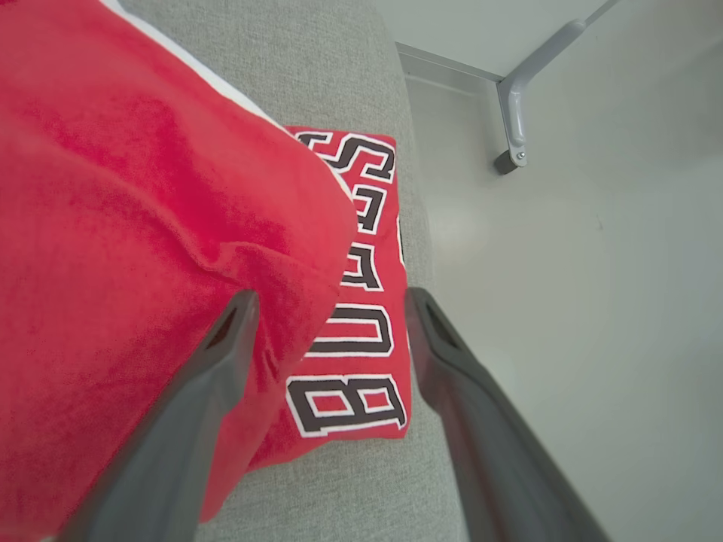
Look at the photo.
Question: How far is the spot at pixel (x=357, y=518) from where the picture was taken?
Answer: 18.0cm

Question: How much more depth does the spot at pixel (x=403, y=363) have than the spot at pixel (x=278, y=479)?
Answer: 2.8cm

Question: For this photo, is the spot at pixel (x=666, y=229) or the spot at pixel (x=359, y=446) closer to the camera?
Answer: the spot at pixel (x=359, y=446)

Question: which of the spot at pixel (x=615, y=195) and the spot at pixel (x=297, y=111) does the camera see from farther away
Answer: the spot at pixel (x=615, y=195)

